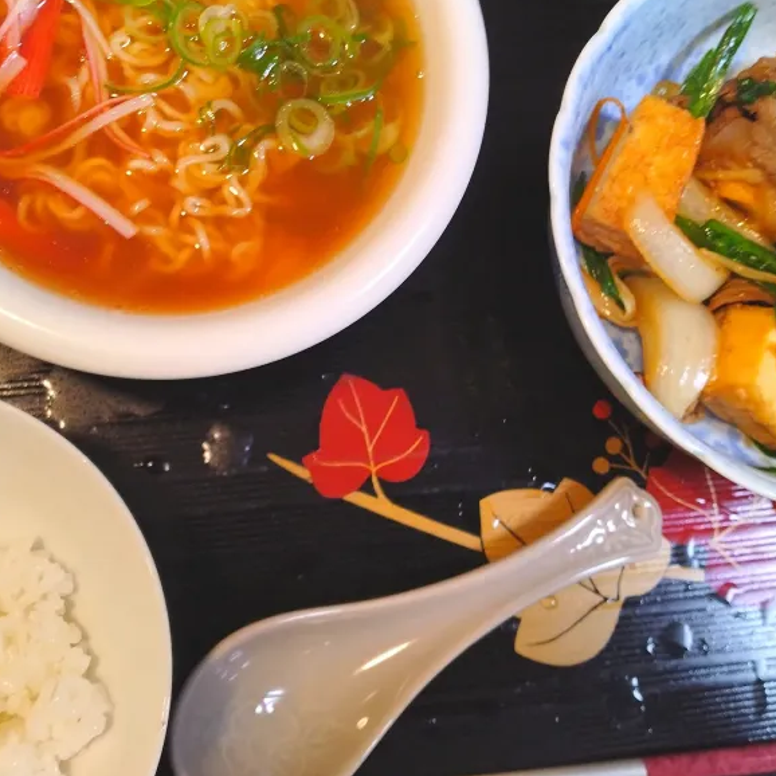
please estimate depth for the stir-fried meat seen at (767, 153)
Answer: 0.259 metres
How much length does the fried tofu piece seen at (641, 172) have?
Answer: 0.040 metres
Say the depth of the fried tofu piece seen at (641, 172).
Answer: 0.251 metres
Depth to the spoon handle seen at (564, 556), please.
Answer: 0.256 metres
